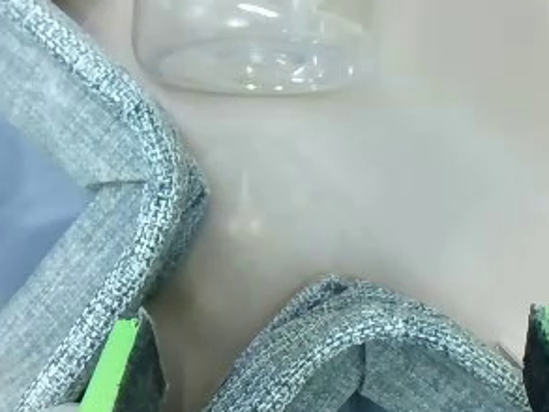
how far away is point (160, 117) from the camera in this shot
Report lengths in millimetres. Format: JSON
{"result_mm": 171}
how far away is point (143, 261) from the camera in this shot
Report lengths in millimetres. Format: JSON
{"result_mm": 165}
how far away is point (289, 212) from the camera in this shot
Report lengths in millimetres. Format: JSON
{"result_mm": 267}
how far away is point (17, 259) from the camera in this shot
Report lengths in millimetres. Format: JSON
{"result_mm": 251}
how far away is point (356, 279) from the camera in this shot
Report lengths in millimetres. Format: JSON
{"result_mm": 267}
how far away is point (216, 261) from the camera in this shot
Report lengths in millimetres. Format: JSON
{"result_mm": 264}
